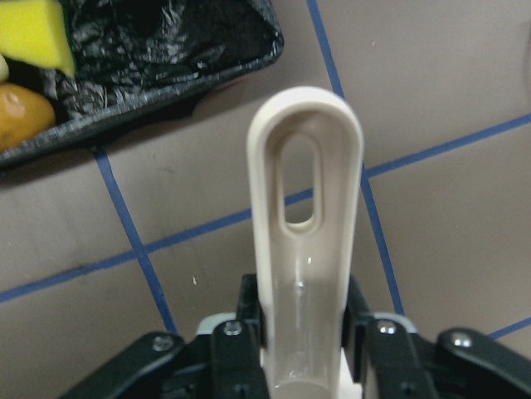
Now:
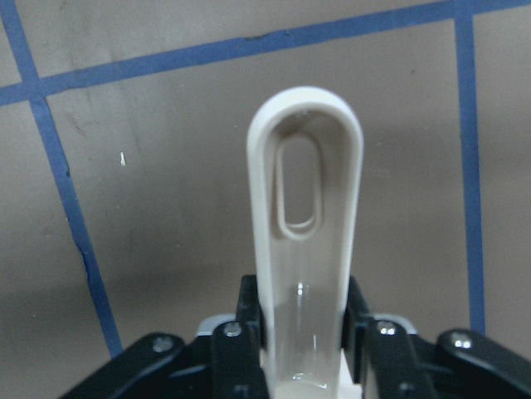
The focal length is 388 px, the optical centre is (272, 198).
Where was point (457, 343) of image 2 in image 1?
on the gripper
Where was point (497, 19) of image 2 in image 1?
[380, 177]
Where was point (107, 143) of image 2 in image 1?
[185, 275]
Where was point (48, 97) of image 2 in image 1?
[149, 256]
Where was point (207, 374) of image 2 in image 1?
on the gripper
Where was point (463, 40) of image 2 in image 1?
[366, 190]
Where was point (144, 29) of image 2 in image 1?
[201, 211]
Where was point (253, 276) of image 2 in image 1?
on the gripper
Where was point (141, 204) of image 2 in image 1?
[207, 305]
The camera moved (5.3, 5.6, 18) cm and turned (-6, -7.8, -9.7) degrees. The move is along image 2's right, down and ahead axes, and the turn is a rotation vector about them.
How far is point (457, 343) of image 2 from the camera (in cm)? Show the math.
Match in image 1: it moves with the camera, so can't triangulate
Depth by eye: about 10.1 cm
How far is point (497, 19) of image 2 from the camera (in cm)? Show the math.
Match in image 1: (380, 177)
Lens distortion: small
Without the rotation = (380, 177) rotated by (6, 7.8, 9.7) degrees = (446, 158)
Shift in y = 158 - 19 = 139 px
Pixels from centre = 158 - 198 = -40 px
Depth = (focal length * move down - pixels from centre * move ahead) / shift = (388 * 5.6 - (-40) * 18) / 139 = (2172.8 - (-720)) / 139 = 2892.8 / 139 = 20.8 cm
